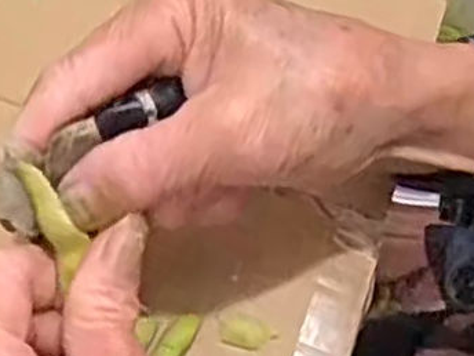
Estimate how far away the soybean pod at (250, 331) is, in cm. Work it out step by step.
Endpoints: (218, 327), (273, 340)
Physical size ≈ 2.0 cm
Size in the image = √((273 - 218)² + (340 - 327)²) = 57 px
Focal length ≈ 910 px
Depth = focal length × physical size / size in the image = 910 × 2.0 / 57 = 31.9 cm
